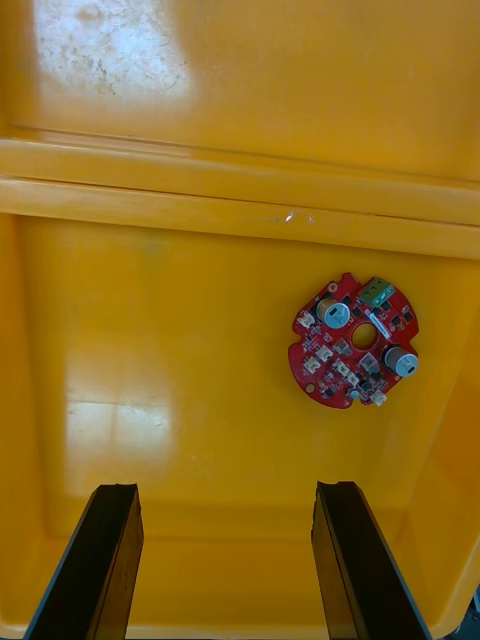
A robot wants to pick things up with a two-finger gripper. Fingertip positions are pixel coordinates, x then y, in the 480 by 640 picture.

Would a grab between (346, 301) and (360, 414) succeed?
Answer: No

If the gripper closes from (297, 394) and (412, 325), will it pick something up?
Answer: Yes

